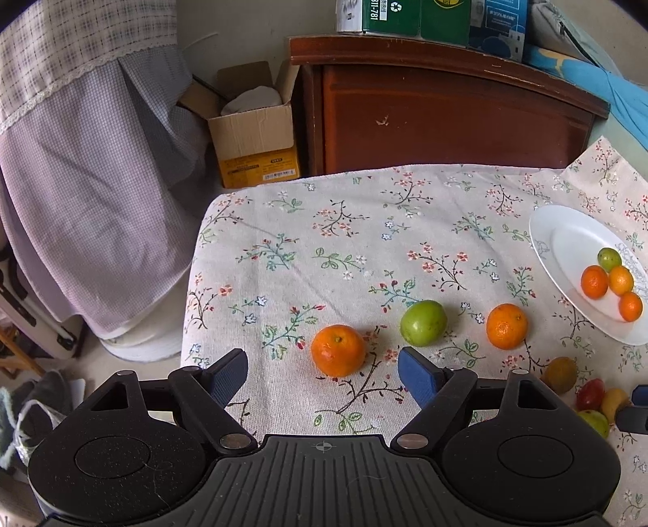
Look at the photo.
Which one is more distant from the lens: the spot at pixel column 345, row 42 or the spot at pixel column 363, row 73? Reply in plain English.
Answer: From the camera's viewpoint, the farther of the spot at pixel column 345, row 42 and the spot at pixel column 363, row 73 is the spot at pixel column 363, row 73.
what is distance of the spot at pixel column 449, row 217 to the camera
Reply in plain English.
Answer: The spot at pixel column 449, row 217 is at a depth of 28.9 cm.
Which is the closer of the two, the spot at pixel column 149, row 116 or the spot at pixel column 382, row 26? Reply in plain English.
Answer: In this photo, of the spot at pixel column 149, row 116 and the spot at pixel column 382, row 26, the one closer to the camera is the spot at pixel column 382, row 26.
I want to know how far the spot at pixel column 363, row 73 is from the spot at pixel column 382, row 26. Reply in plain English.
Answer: The segment joining the spot at pixel column 363, row 73 and the spot at pixel column 382, row 26 has a length of 5.7 cm.
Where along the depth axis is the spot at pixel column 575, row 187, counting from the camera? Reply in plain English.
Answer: From the viewpoint of this photo, the spot at pixel column 575, row 187 is 34.7 cm away.
